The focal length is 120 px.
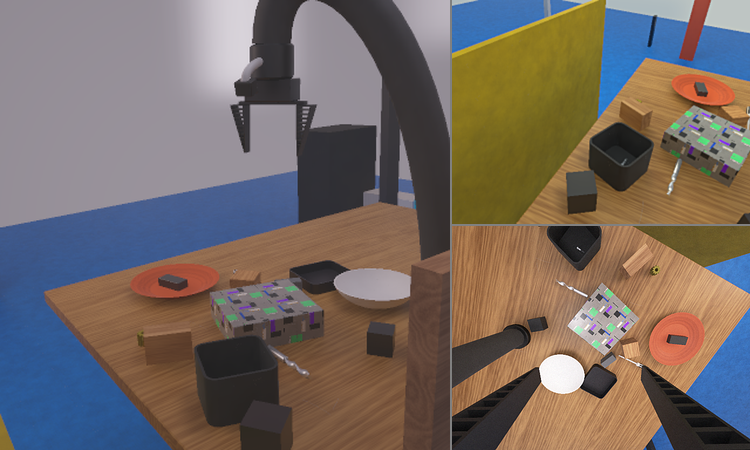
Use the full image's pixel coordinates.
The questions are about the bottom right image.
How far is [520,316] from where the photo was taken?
42.5 centimetres

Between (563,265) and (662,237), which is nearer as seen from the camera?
(563,265)

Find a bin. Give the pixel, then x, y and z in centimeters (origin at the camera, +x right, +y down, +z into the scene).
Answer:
(575, 240), at (-7.8, -29.6, 36.3)

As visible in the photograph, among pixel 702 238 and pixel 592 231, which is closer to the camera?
pixel 592 231

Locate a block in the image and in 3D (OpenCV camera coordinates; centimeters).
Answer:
(608,359), at (2.7, 8.1, 45.0)

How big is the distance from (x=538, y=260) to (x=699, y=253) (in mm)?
825

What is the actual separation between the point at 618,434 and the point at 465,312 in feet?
2.719

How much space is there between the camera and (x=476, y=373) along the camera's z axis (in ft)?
1.588

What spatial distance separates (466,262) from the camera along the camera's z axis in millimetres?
372

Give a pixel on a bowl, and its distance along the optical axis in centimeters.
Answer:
(561,374), 49.4 centimeters

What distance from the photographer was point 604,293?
0.363m

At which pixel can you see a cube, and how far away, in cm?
(629, 347), 41.7 cm

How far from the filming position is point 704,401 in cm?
160.0

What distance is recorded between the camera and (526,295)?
40.6cm

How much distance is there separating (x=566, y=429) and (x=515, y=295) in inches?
24.95

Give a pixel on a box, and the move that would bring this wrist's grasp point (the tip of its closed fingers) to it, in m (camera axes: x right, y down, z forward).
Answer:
[602,320], offset (0.017, -0.092, 0.269)

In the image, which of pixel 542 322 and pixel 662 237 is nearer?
pixel 542 322

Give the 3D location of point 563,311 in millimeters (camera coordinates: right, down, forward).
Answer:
(-133, -94, 426)

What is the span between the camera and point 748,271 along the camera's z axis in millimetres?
1149

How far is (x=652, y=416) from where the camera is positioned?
58.6 cm

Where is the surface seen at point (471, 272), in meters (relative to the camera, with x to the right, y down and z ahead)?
(-0.412, -0.207, 0.381)

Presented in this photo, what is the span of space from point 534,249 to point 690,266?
508 mm
